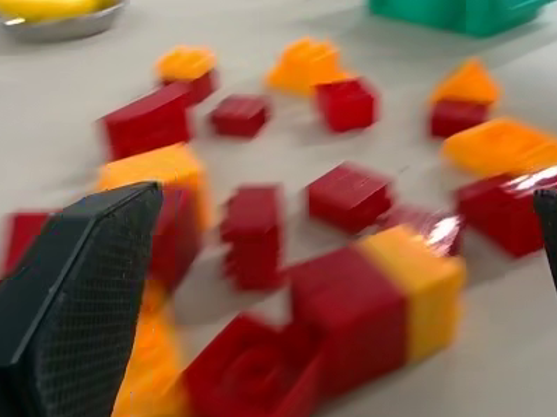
- The spot at pixel [496, 269] is how far from the camera? Answer in cm. Just the number.
= 22.3
- Quick one: depth of the spot at pixel [305, 154]? Answer in cm. Just the number.
= 31.9
- Which object has the greater depth, the spot at pixel [144, 161] or the spot at pixel [402, 228]?
= spot at pixel [144, 161]
- Which has the larger distance to the camera, the spot at pixel [244, 143] or the spot at pixel [147, 396]?
= spot at pixel [244, 143]
- Could you estimate how far the spot at pixel [286, 196] is from the camera? Answer in cm. Just the number.
= 28.2
- Say how far the spot at pixel [147, 396] is from the spot at pixel [402, 228]. Answer in cm. Just the number.
= 10.1
- Not the pixel distance, the real one: how far is the spot at pixel [286, 196] from the spot at pixel [305, 154]? Answer in cm. Just the number.
= 4.6
